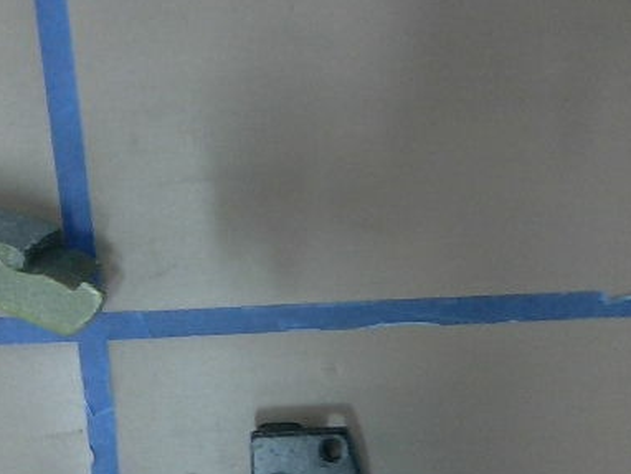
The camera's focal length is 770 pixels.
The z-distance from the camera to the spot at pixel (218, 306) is 260mm.
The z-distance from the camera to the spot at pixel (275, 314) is 261mm.
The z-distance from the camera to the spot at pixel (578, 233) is 255mm.
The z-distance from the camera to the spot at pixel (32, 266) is 230mm.
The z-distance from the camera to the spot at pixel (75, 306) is 240mm.
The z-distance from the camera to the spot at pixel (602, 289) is 260mm.
